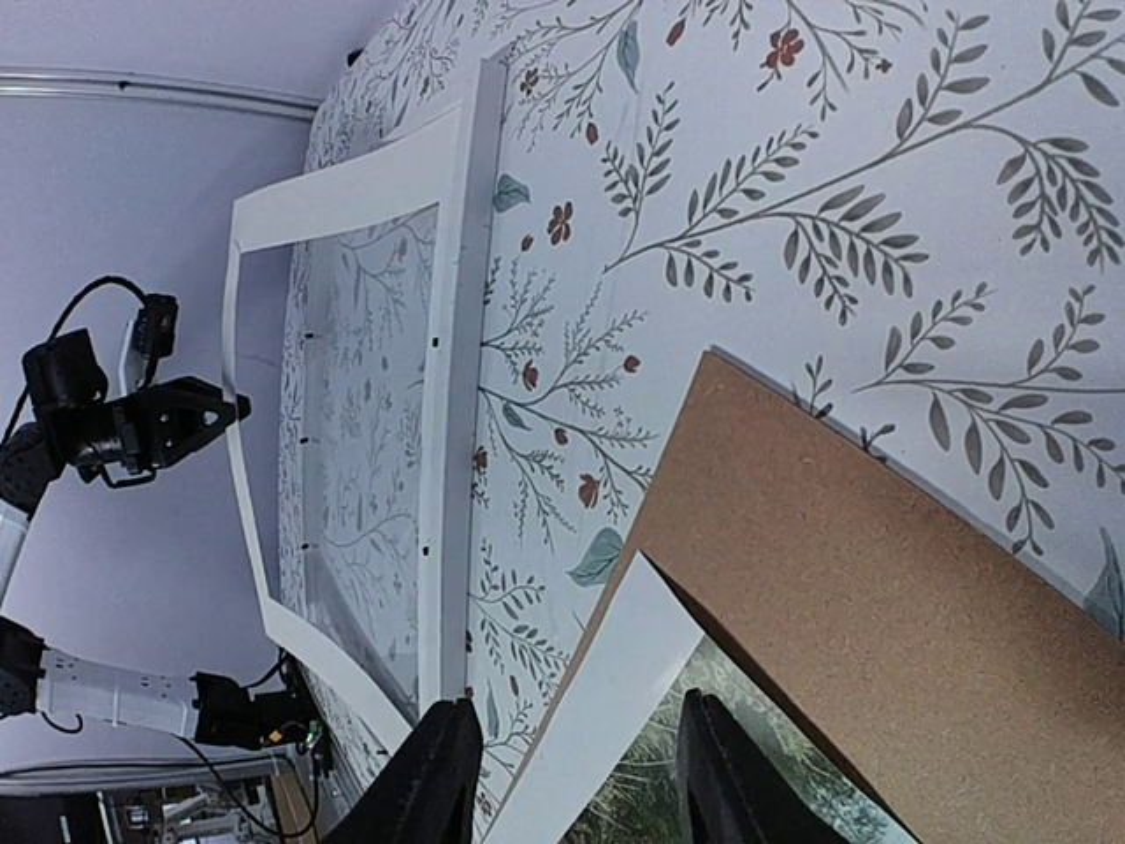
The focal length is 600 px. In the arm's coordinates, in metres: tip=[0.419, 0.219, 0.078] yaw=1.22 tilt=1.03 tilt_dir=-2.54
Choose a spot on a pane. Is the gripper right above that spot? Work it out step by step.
Pane: at (361, 282)
Spot straight below the gripper: (799, 637)
Offset right in the image ≈ -0.346 m
Offset up in the image ≈ 0.185 m
Image right, in the arm's axes = (cos(yaw), sin(yaw)) = (cos(1.22), sin(1.22)) = (0.344, 0.939)
Image up, in the arm's axes = (-sin(yaw), cos(yaw)) = (-0.939, 0.344)
Move = offset right × image right + offset up × image up = -0.346 × (0.344, 0.939) + 0.185 × (-0.939, 0.344) = (-0.293, -0.261) m
Goal = tip + move = (0.419, 0.219) + (-0.293, -0.261) = (0.126, -0.042) m
Length of the move = √((-0.293)² + (-0.261)²) = 0.392 m
Lined up (within 0.02 m)? 0.392 ≥ 0.02, so no
